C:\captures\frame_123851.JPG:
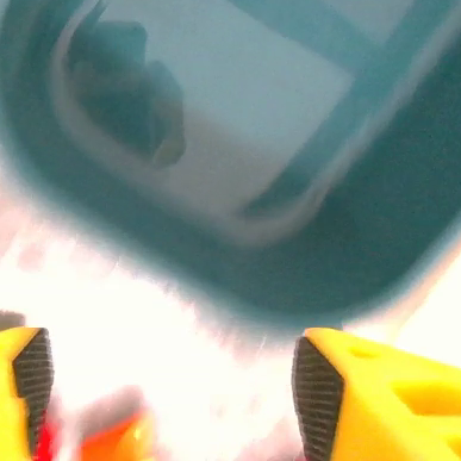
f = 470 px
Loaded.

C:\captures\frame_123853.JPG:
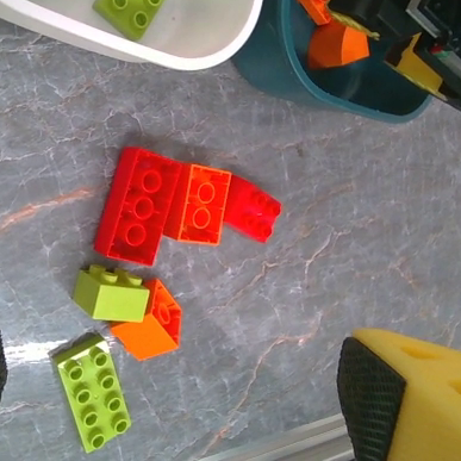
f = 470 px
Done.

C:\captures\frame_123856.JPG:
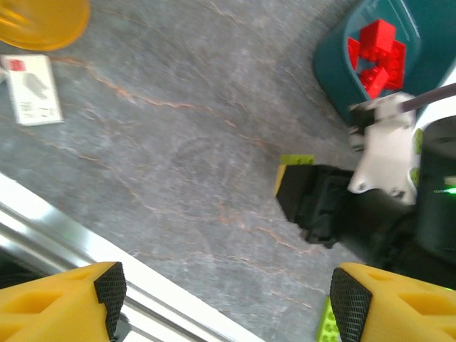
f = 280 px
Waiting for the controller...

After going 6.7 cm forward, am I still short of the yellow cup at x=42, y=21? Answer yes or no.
Yes

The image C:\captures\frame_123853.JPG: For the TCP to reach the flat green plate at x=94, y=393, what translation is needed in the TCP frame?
Approximately 4.5 cm to the left, 16.5 cm down and 12.3 cm forward.

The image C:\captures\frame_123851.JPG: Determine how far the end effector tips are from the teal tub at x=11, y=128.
Close to 7.6 cm.

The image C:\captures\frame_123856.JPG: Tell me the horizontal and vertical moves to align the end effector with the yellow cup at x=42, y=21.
Move 13.3 cm to the left and 8.2 cm up.

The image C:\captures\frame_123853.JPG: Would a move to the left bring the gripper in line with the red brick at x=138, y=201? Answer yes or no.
Yes

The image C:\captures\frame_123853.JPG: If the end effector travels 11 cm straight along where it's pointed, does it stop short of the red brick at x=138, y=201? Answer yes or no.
Yes

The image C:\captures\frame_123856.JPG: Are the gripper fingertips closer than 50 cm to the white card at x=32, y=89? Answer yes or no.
Yes

